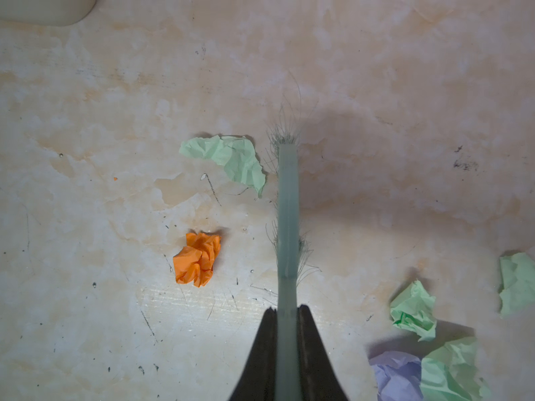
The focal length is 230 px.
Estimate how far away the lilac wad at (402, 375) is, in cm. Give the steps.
Physical size ≈ 4.0 cm
Edge pixels: (375, 377), (420, 375)
Apparent size = √((420 − 375)² + (377 − 375)²) = 45 px
Depth = focal length × physical size / apparent size = 230 × 4.0 / 45 = 20.4 cm
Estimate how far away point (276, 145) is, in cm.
23.0
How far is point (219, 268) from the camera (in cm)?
22.3
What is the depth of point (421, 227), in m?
0.230
